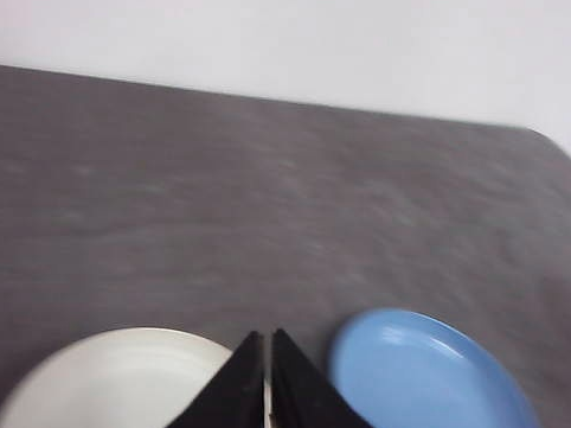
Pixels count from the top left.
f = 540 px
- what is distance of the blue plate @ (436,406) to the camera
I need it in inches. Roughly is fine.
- 20 in.
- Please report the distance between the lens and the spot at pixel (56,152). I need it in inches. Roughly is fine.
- 23 in.
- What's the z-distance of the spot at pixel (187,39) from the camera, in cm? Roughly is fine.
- 73 cm.
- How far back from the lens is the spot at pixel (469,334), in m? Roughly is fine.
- 0.60 m.
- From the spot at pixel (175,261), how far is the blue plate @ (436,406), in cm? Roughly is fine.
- 28 cm.
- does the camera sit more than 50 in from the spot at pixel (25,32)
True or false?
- False.
